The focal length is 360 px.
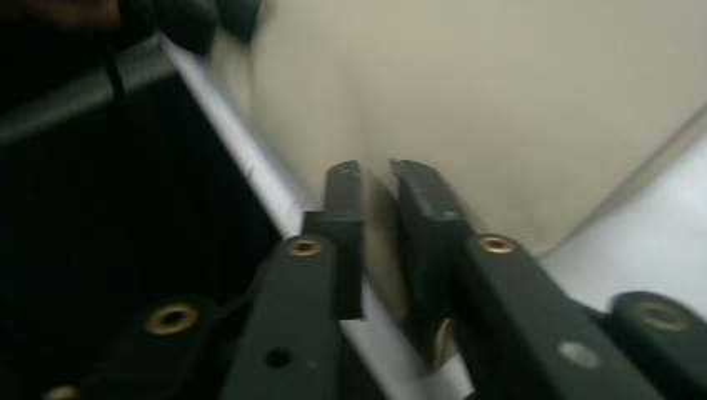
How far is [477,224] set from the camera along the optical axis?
0.334 ft

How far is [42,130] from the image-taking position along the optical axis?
0.997 ft

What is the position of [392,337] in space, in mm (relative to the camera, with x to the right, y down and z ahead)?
(10, 35, 92)

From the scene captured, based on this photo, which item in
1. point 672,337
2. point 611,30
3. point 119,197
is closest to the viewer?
point 672,337

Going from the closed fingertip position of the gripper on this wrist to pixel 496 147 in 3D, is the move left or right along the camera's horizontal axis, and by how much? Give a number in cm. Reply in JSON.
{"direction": "right", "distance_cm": 3.5}

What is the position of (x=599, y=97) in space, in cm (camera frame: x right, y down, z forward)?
(8.2, -3.4, 12.0)

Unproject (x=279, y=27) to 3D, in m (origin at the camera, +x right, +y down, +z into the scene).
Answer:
(-0.034, -0.079, 0.166)

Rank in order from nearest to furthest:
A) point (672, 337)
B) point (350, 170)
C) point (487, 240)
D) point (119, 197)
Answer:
point (672, 337) < point (487, 240) < point (350, 170) < point (119, 197)

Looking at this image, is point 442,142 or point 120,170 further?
point 120,170

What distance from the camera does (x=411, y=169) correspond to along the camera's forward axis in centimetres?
10.2

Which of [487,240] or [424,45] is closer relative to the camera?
[487,240]

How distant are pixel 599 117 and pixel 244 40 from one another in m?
0.155

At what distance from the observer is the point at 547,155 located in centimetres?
10.8

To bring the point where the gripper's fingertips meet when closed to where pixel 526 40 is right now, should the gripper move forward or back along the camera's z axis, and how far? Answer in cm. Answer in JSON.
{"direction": "forward", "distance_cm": 2.8}

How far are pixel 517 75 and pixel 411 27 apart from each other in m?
0.051

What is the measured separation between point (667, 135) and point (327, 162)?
4.17 inches

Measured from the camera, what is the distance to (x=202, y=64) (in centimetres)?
17.7

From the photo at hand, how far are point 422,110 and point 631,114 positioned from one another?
66 millimetres

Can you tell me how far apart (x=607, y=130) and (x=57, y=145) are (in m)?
0.373

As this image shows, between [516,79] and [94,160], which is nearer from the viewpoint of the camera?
[516,79]

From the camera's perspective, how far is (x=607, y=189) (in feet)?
0.338

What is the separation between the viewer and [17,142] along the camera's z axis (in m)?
0.299

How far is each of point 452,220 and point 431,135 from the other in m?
0.049

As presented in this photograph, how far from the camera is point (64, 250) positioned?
0.852 feet

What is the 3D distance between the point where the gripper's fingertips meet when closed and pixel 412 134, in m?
0.031

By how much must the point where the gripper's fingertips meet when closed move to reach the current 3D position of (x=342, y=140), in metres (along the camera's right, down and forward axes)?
(-0.012, -0.027, 0.012)

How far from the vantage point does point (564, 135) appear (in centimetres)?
11.2
